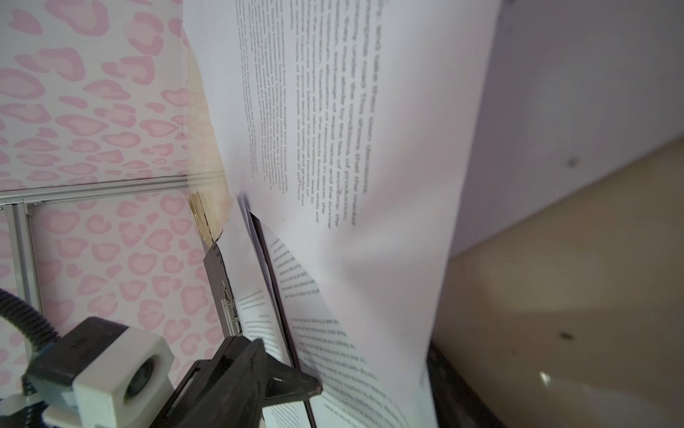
If a crop box centered on the metal clip near (230,301) were slid until it was centered on the files near (388,167), would it slide right or left? Format: JSON -> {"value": "right"}
In image coordinates where x increases rightward, what sign, negative or positive, does the horizontal displacement from the metal clip near (230,301) to the files near (388,167) have? Format: JSON -> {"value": "positive"}
A robot reported the files near (388,167) as the more distant object compared with the metal clip near (230,301). Was that report accurate? Format: JSON -> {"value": "no"}
To crop the metal clip near (230,301) out of the photo while keeping the files near (388,167), which edge should you trim from: top or bottom? Format: JSON -> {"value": "bottom"}
Suppose a laser rangefinder on the camera measures both. Which reflection returns later, the metal clip near (230,301) or the files near (388,167)? Format: JSON -> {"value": "the metal clip"}
